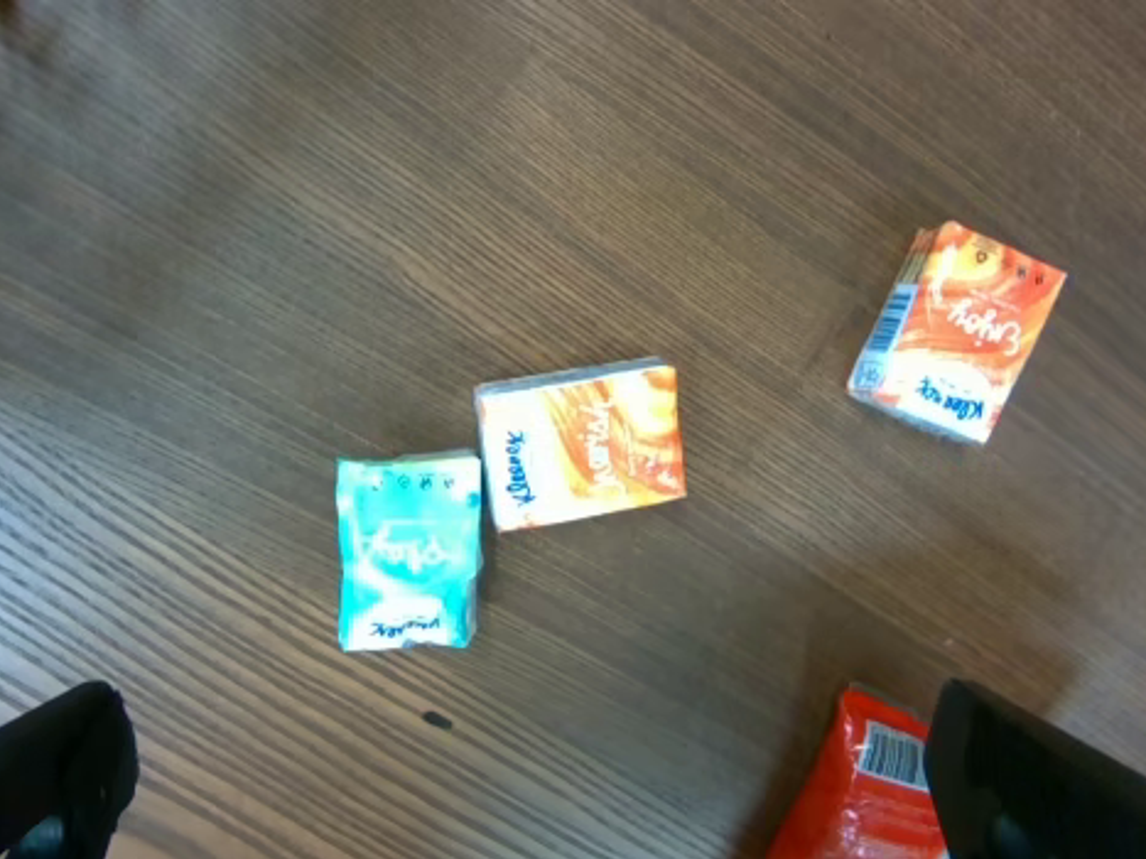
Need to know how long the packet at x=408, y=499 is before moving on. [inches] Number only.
2.7
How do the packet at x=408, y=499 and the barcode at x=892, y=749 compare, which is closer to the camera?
packet
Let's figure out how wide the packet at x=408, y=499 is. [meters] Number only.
0.048
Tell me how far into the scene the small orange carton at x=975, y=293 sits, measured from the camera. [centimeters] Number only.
29.8
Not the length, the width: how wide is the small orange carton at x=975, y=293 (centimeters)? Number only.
5.6
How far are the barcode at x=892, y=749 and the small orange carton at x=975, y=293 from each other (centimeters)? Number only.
18.8
